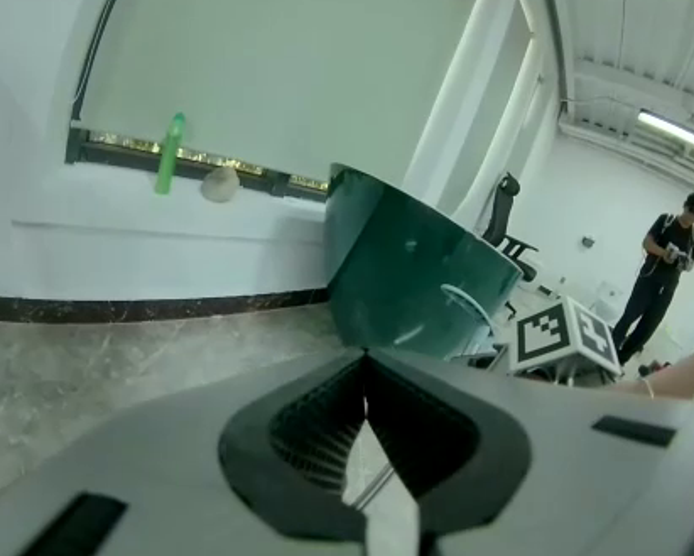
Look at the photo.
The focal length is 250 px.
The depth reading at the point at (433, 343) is 725 mm.
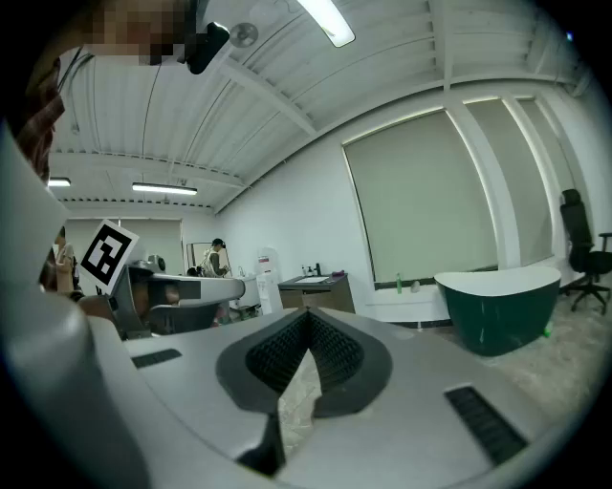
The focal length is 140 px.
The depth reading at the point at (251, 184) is 2988 mm.
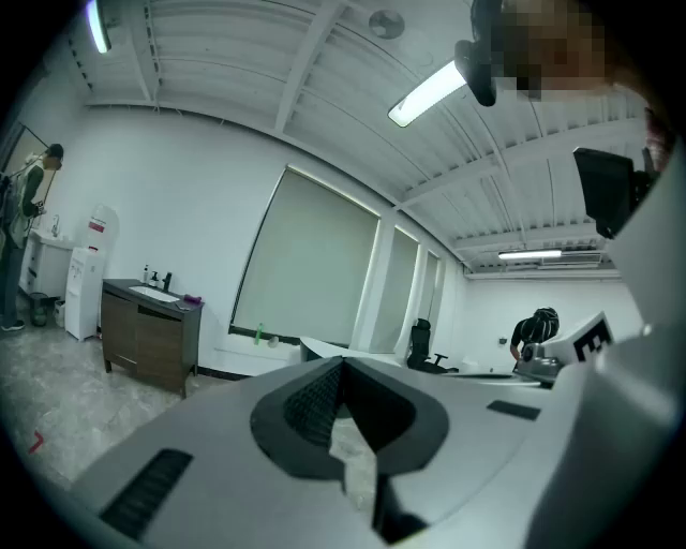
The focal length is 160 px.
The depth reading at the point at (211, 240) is 1305 mm.
